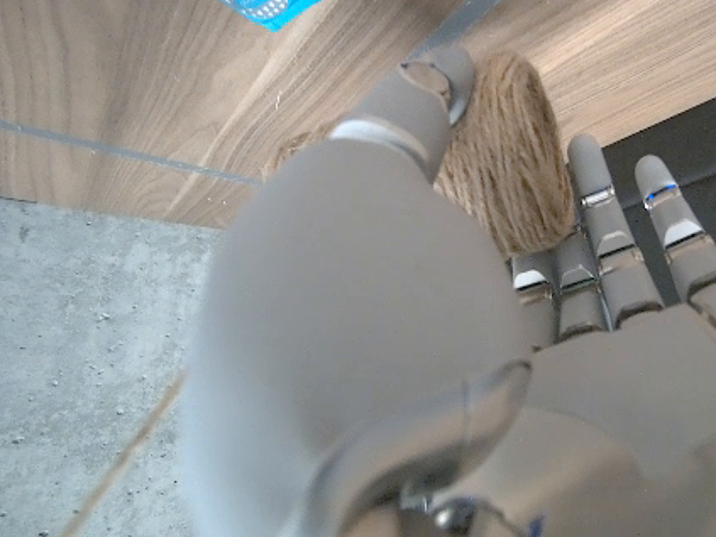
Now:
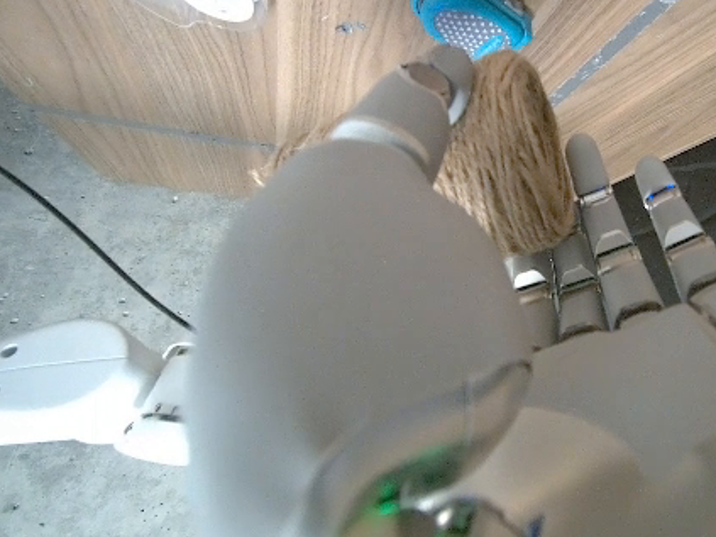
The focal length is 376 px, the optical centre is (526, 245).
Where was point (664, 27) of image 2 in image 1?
[495, 27]
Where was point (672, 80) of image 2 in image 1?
hidden
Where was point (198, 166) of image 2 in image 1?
out of view
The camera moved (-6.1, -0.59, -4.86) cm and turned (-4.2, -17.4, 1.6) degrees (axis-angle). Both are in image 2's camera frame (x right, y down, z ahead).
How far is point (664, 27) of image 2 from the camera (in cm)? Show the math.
In image 1: (495, 27)
Lens distortion: small, but non-square pixels can throw off triangulation
Depth by eye ≈ 32.9 cm
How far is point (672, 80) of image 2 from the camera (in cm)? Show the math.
In image 1: hidden, so can't triangulate
Depth by eye ≈ 40.3 cm
